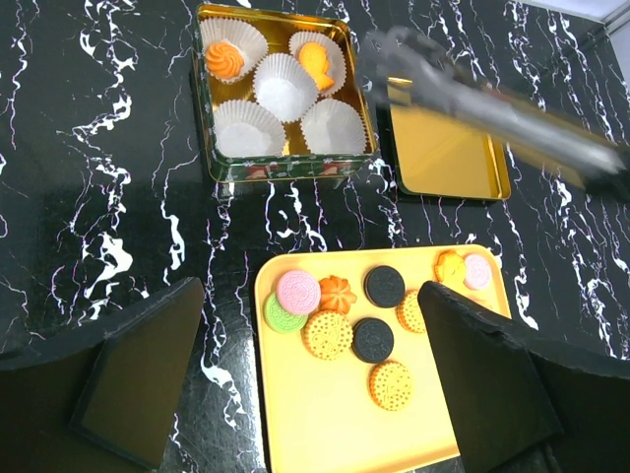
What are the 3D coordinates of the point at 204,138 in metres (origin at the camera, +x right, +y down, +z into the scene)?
(-0.110, -0.099, 0.374)

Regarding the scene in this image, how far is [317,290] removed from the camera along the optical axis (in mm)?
380

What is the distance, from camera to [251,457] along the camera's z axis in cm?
33.7

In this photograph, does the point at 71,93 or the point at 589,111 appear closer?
the point at 71,93

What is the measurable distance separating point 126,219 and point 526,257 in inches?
19.20

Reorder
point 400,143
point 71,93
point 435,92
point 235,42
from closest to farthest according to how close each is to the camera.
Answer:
point 435,92, point 71,93, point 235,42, point 400,143

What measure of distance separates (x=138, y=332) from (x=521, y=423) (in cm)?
9.0

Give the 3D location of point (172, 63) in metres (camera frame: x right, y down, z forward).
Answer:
(-0.153, -0.188, 0.406)

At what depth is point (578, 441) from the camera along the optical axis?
0.213 feet

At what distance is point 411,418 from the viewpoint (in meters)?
0.40

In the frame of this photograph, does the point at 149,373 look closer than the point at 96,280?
Yes

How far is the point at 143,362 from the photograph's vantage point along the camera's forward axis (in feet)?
0.32

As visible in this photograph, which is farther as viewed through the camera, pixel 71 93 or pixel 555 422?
pixel 71 93

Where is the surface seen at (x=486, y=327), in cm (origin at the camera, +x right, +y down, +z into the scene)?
(4.3, 2.2, 9.7)

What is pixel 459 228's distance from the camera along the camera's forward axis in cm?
48.6

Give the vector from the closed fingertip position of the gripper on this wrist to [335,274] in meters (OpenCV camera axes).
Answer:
(0.022, 0.017, 0.257)

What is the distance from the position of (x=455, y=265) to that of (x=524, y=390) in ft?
1.26

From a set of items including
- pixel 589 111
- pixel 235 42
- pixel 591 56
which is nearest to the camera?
pixel 235 42

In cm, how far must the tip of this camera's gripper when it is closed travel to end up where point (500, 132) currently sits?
17.7

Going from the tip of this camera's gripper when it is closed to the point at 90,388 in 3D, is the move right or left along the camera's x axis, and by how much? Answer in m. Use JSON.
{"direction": "left", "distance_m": 0.042}

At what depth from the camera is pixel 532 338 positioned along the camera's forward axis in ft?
0.29

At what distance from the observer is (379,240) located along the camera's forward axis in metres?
0.44

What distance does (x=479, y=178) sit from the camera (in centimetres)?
52.0

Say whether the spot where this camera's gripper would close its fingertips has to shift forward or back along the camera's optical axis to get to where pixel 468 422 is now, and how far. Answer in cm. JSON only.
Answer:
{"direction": "back", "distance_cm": 4.3}

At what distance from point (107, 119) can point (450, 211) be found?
1.309ft

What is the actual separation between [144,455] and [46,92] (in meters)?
0.38

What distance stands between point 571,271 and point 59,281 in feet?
2.02
